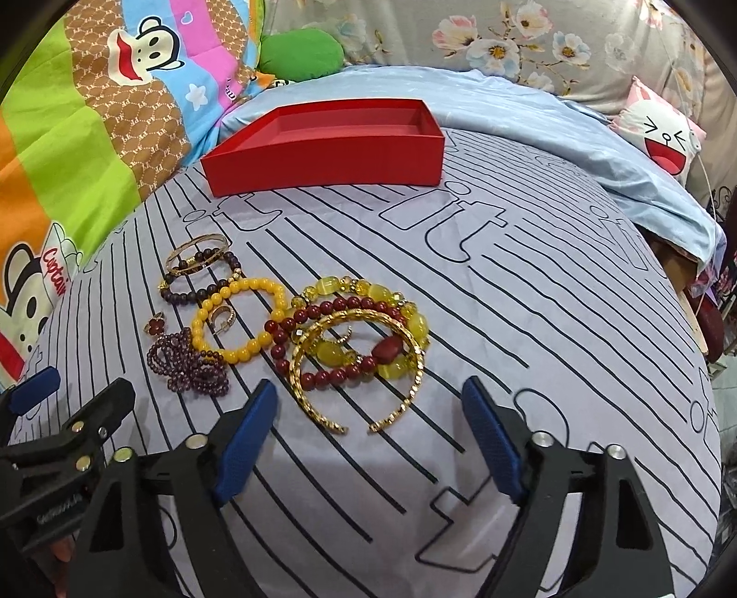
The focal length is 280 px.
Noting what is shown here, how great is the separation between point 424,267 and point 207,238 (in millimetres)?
182

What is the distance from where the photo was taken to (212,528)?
41 mm

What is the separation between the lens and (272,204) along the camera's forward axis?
237mm

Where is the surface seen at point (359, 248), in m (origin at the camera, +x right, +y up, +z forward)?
(-0.007, 0.042, 0.192)

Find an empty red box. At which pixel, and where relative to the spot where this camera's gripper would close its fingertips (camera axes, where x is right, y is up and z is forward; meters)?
(332, 152), offset (-0.034, 0.175, 0.094)

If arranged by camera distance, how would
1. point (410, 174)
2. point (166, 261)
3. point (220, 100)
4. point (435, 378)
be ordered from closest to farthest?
point (435, 378) → point (166, 261) → point (410, 174) → point (220, 100)

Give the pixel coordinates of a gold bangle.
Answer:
[198,253]

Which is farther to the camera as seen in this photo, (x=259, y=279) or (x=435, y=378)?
(x=259, y=279)

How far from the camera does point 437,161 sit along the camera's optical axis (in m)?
0.22

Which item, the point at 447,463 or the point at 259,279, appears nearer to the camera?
the point at 447,463

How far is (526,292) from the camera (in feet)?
0.53

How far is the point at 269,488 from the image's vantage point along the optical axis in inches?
3.93

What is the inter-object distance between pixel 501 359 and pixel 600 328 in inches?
3.25

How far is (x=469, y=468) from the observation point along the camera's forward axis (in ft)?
0.34

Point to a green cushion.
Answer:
(300, 53)

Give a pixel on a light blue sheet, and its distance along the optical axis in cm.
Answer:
(529, 120), 39.1 cm

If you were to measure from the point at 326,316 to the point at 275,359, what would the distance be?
0.117 ft

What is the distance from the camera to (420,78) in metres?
0.68

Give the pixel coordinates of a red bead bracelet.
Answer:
(341, 340)

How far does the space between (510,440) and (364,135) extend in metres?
0.23

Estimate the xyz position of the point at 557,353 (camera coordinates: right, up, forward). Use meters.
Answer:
(0.104, -0.024, 0.133)

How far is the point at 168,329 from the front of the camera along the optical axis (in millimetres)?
156

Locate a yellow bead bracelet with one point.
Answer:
(240, 322)
